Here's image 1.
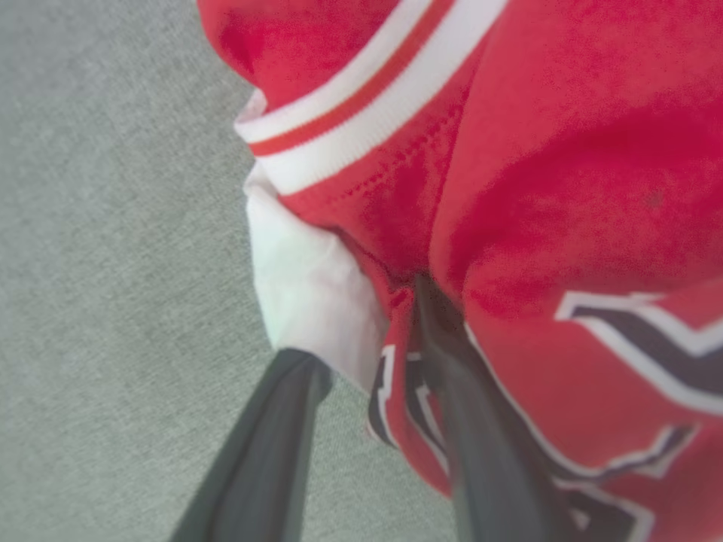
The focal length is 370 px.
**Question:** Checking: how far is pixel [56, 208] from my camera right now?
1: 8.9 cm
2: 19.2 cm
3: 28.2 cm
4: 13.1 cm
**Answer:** 4

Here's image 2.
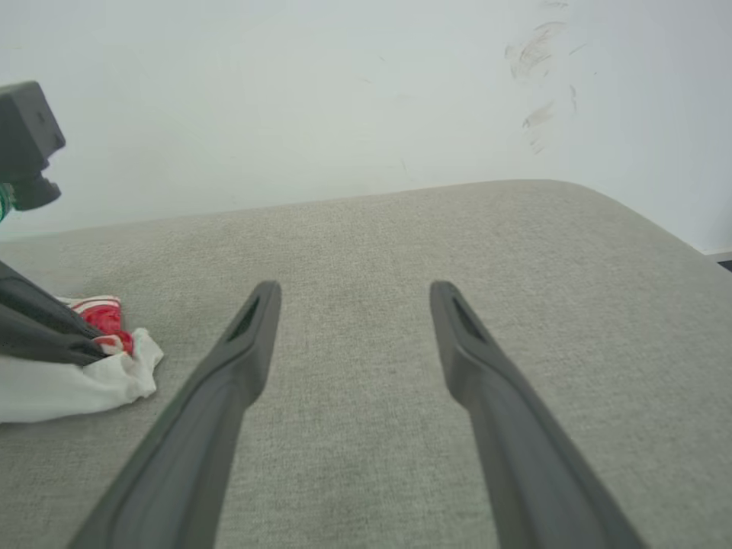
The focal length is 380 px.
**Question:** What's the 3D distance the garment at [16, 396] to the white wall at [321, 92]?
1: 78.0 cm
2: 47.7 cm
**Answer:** 2

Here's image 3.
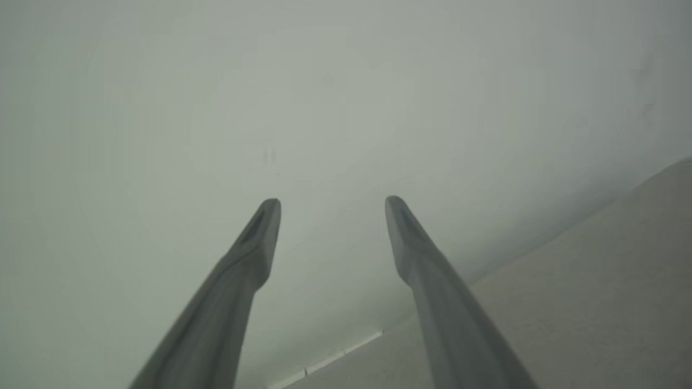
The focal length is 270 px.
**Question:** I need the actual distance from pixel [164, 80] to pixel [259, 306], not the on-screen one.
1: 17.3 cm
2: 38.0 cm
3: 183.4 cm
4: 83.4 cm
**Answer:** 2

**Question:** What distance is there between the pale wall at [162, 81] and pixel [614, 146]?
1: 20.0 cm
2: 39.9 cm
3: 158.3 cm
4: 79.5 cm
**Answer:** 4

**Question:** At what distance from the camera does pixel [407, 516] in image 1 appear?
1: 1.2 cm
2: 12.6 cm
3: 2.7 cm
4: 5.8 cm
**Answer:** 2

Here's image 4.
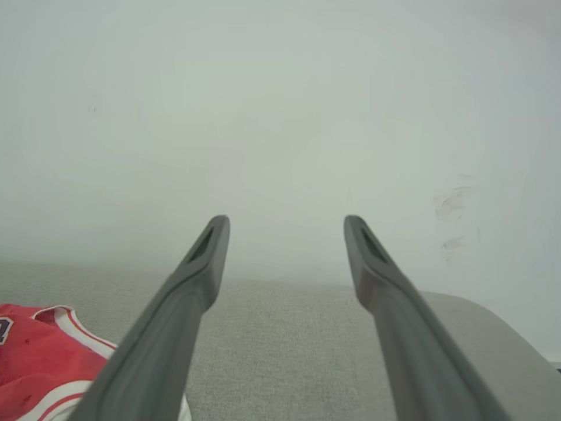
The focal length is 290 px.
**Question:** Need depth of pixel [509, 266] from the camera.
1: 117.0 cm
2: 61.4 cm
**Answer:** 2

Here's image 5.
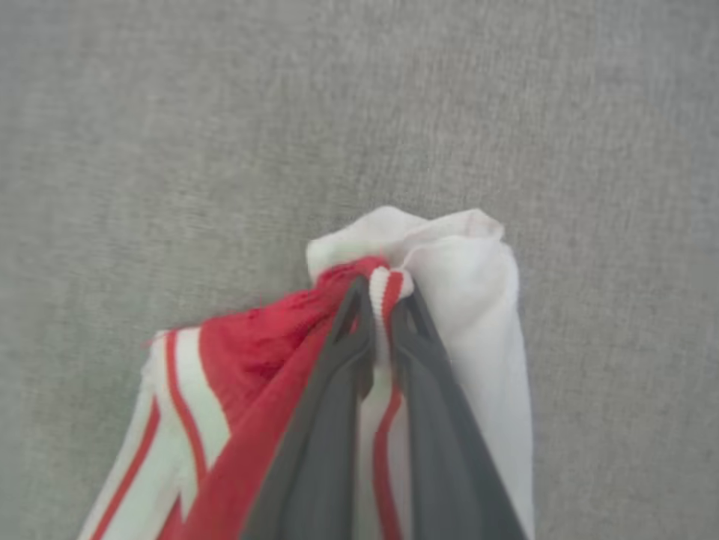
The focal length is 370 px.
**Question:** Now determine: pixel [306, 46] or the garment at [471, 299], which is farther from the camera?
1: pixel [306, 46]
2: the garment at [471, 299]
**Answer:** 1

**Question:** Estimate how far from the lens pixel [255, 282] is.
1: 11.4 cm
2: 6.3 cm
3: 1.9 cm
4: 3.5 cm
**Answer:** 1

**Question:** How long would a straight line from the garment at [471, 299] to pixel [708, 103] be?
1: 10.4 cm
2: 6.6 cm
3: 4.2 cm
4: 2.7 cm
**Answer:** 1

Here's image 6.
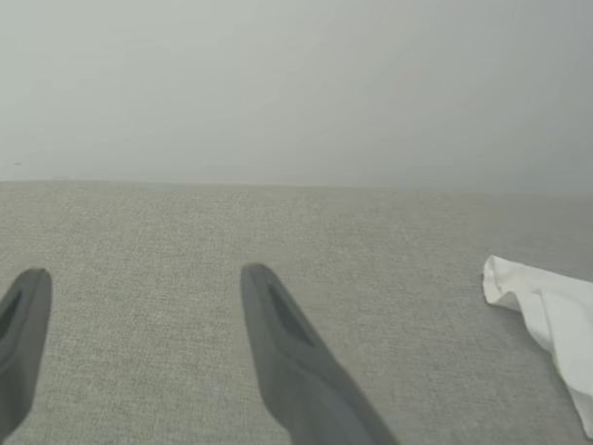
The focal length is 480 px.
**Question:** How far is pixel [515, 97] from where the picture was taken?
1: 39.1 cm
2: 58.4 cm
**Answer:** 2

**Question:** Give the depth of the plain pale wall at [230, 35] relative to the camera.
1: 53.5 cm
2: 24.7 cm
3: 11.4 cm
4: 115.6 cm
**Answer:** 1

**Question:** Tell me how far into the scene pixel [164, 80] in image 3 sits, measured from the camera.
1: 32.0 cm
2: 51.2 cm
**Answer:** 1

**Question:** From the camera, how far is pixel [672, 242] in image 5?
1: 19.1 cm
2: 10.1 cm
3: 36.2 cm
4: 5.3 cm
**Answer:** 2

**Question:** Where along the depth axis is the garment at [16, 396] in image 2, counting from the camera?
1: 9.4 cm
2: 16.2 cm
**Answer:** 2

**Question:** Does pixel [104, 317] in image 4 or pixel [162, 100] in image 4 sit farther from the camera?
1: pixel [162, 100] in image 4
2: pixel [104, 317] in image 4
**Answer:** 1

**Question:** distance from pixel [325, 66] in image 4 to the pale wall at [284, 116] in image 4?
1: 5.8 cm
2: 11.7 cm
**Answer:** 2

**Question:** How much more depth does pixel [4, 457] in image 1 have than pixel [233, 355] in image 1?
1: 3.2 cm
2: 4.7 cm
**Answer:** 1

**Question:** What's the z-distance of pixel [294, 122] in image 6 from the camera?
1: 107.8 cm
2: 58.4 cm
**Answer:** 2

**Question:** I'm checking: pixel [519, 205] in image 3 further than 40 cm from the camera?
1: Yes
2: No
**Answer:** 1

